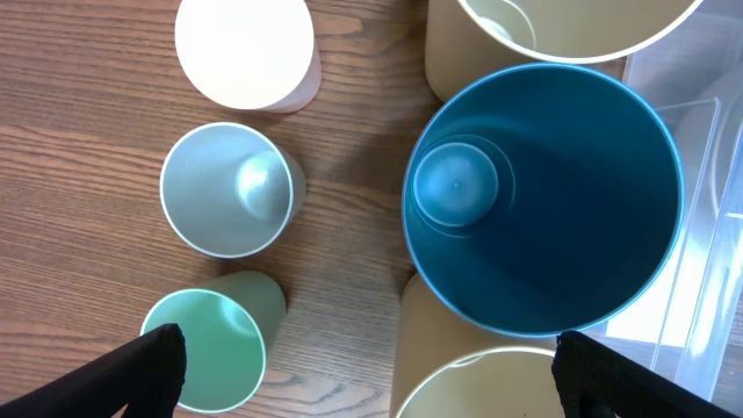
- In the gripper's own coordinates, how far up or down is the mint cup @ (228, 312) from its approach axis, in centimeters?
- Down: 13.6 cm.
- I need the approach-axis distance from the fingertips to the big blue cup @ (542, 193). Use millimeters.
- Approx. 126 mm.
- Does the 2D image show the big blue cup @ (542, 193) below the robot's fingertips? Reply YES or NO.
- NO.
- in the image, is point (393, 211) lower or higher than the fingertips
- Higher.
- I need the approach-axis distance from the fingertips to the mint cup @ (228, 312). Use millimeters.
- Approx. 165 mm.
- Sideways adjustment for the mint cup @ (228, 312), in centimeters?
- Left: 11.7 cm.
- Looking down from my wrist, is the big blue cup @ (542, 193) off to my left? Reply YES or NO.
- NO.
